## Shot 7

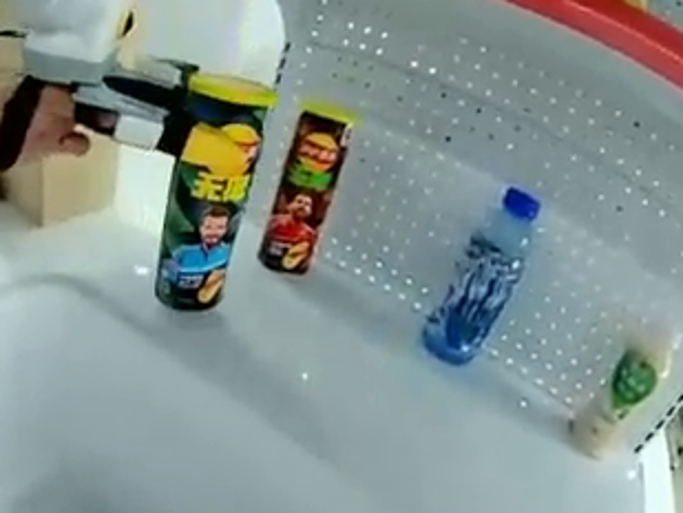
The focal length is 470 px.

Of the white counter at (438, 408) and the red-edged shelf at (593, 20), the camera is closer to the red-edged shelf.
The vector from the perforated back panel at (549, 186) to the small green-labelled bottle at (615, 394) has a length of 24.8 centimetres.
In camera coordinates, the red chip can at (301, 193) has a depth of 53.3 centimetres.
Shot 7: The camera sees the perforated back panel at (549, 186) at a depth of 51.8 centimetres.
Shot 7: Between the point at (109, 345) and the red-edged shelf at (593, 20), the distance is 44.1 centimetres.
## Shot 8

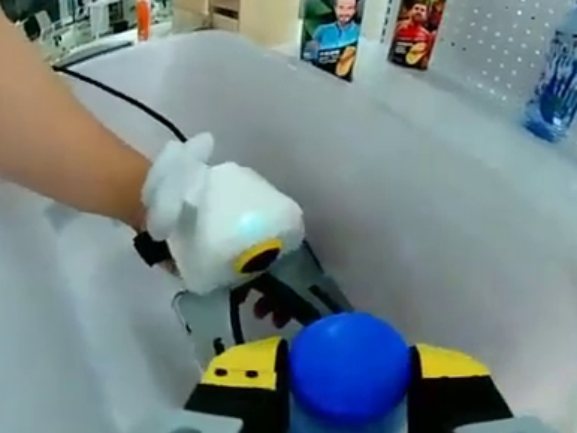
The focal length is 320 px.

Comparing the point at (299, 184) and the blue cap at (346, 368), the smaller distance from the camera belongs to the blue cap at (346, 368).
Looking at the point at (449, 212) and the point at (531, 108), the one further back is the point at (531, 108).
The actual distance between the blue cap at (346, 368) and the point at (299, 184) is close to 15.1 centimetres.
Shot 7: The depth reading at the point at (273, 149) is 67.4 centimetres.
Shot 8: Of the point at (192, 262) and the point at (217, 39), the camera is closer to the point at (192, 262).
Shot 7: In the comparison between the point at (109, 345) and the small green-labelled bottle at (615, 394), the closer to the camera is the point at (109, 345).
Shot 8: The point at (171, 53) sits 27.6 centimetres from the camera.
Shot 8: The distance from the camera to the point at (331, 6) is 26.5 centimetres.
